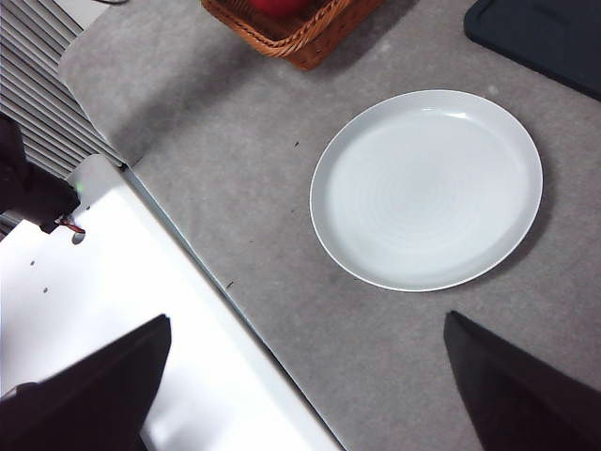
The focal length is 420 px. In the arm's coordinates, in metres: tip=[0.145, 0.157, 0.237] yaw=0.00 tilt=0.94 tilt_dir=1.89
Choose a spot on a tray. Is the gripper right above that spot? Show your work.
Tray: at (549, 38)
Where the gripper would land: (427, 404)
Error right in the image ≈ 0.145 m
Error up in the image ≈ 0.289 m
Image right, in the arm's axes = (cos(yaw), sin(yaw)) = (cos(0.00), sin(0.00)) = (1.000, 0.000)
Image up, in the arm's axes = (-sin(yaw), cos(yaw)) = (0.000, 1.000)
Move = error right * image right + error up * image up = 0.145 * (1.000, 0.000) + 0.289 * (0.000, 1.000) = (0.145, 0.289) m
Goal = tip + move = (0.145, 0.157) + (0.145, 0.289) = (0.290, 0.446) m
Distance to move = sqrt(0.145^2 + 0.289^2) = 0.323 m
Lined up (within 0.02 m)? 0.323 >= 0.02, so no
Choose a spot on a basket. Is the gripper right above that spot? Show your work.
Basket: at (300, 32)
Where the gripper would land: (427, 404)
Error right in the image ≈ -0.065 m
Error up in the image ≈ 0.324 m
Image right, in the arm's axes = (cos(yaw), sin(yaw)) = (cos(0.00), sin(0.00)) = (1.000, 0.000)
Image up, in the arm's axes = (-sin(yaw), cos(yaw)) = (0.000, 1.000)
Move = error right * image right + error up * image up = -0.065 * (1.000, 0.000) + 0.324 * (0.000, 1.000) = (-0.065, 0.324) m
Goal = tip + move = (0.145, 0.157) + (-0.065, 0.324) = (0.080, 0.481) m
Distance to move = sqrt((-0.065)^2 + 0.324^2) = 0.330 m
Lined up (within 0.02 m)? 0.330 >= 0.02, so no
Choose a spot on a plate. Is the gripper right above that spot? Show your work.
Plate: at (427, 188)
Where the gripper would land: (427, 404)
Error right in the image ≈ 0.024 m
Error up in the image ≈ 0.168 m
Image right, in the arm's axes = (cos(yaw), sin(yaw)) = (cos(0.00), sin(0.00)) = (1.000, 0.000)
Image up, in the arm's axes = (-sin(yaw), cos(yaw)) = (0.000, 1.000)
Move = error right * image right + error up * image up = 0.024 * (1.000, 0.000) + 0.168 * (0.000, 1.000) = (0.024, 0.168) m
Goal = tip + move = (0.145, 0.157) + (0.024, 0.168) = (0.169, 0.325) m
Distance to move = sqrt(0.024^2 + 0.168^2) = 0.170 m
Lined up (within 0.02 m)? 0.170 >= 0.02, so no
